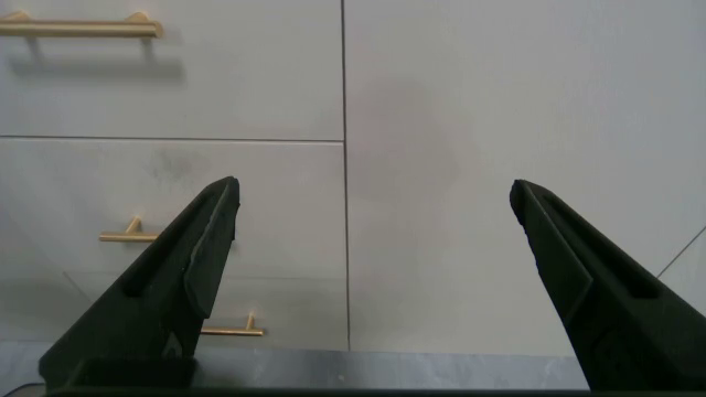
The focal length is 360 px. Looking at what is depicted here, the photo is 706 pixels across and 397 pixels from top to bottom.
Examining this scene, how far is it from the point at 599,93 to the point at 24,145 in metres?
0.570

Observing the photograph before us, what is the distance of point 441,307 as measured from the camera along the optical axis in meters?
0.592

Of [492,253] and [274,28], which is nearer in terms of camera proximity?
[274,28]

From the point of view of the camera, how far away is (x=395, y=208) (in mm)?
449

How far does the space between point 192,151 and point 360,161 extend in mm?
177

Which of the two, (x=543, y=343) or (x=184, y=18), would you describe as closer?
(x=184, y=18)

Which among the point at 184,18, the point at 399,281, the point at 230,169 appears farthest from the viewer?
the point at 399,281

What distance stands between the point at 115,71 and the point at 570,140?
0.444 meters

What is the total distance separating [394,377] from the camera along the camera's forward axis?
716mm

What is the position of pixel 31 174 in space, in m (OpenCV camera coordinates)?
(-0.353, -0.024, 0.405)

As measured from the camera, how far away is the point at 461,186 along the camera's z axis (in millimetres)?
425

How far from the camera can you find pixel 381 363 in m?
0.735

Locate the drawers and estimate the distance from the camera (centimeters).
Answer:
(166,189), 42.0 centimeters

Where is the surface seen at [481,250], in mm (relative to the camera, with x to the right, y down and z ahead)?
(182, 75, 500)

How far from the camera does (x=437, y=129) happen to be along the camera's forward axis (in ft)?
1.203

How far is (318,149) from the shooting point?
0.381 m

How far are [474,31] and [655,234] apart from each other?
391mm

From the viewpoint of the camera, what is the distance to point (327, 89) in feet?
1.092
